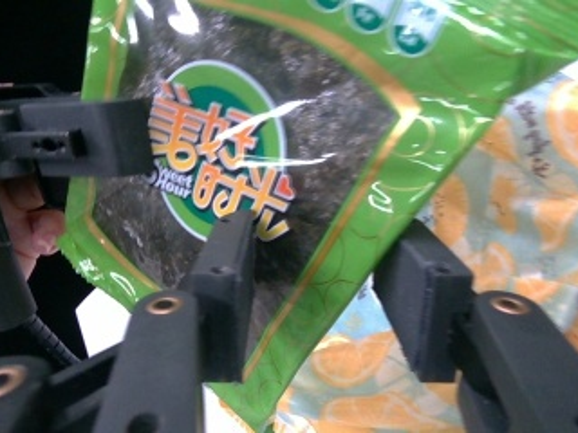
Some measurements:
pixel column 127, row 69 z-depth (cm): 12.6
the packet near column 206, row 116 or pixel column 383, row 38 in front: pixel column 383, row 38
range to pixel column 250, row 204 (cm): 11.5
